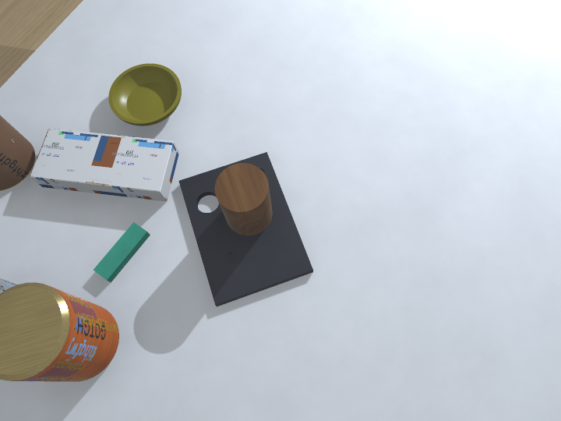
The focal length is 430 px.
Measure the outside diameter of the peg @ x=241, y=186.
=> 2.0 inches
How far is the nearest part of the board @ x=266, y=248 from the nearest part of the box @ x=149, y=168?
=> 0.4 inches
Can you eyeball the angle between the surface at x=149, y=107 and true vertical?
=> 90°
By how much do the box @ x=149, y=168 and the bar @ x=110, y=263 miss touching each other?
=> 1.3 inches
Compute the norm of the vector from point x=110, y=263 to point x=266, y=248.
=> 6.5 inches
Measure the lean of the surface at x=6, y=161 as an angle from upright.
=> 0°
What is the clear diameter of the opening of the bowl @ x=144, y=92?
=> 3.1 inches
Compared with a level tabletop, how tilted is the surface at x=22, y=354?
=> 0°
